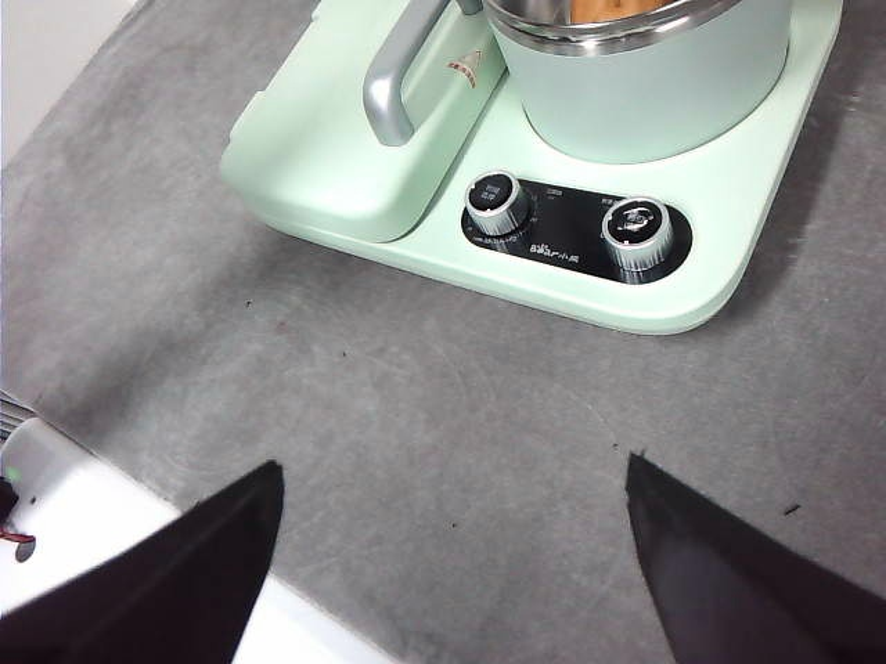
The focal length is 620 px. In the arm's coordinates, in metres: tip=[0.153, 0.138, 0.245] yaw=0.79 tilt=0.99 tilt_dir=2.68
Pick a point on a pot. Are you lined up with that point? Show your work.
Pot: at (638, 89)
Where the gripper would land, going straight down: (651, 618)
Error right in the image ≈ 0.046 m (as if seen from straight overhead; perspective puts the point's pixel left of the landing spot)
Error up in the image ≈ 0.221 m
Image right, in the arm's axes = (cos(yaw), sin(yaw)) = (cos(0.79), sin(0.79)) = (0.704, 0.710)
Image up, in the arm's axes = (-sin(yaw), cos(yaw)) = (-0.710, 0.704)
Move = error right × image right + error up × image up = 0.046 × (0.704, 0.710) + 0.221 × (-0.710, 0.704) = (-0.125, 0.188) m
Target = tip + move = (0.153, 0.138) + (-0.125, 0.188) = (0.028, 0.326) m
Length of the move = √((-0.125)² + 0.188²) = 0.226 m
Lined up (within 0.02 m)? 0.226 ≥ 0.02, so no
